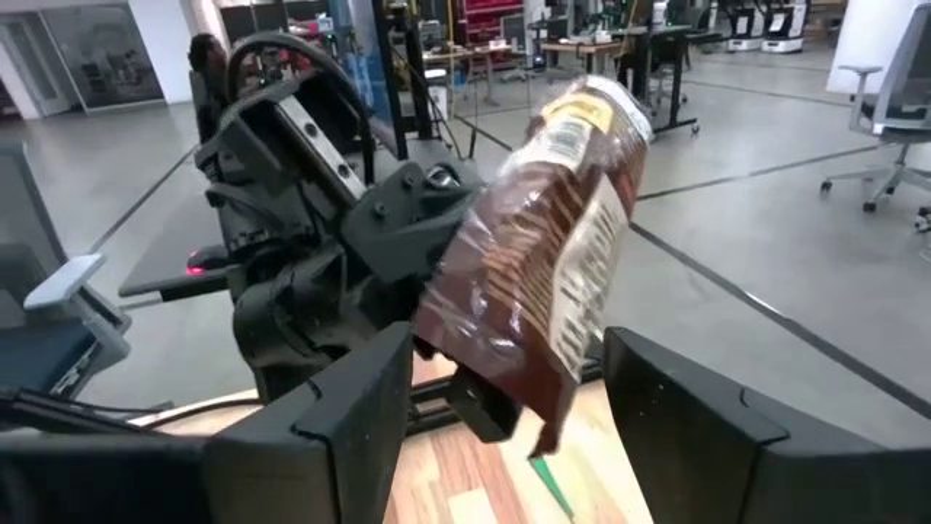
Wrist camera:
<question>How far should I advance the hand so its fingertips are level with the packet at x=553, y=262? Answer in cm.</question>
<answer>That'd be 2.0 cm.</answer>
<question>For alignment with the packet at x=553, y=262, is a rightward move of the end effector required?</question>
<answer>Yes</answer>
